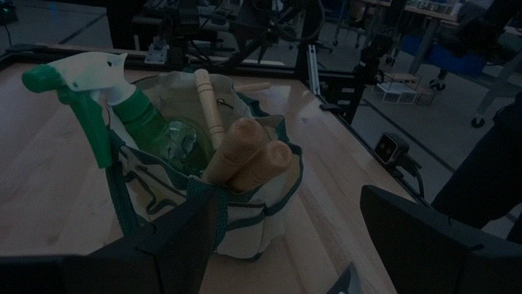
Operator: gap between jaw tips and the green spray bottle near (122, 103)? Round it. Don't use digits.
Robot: six inches
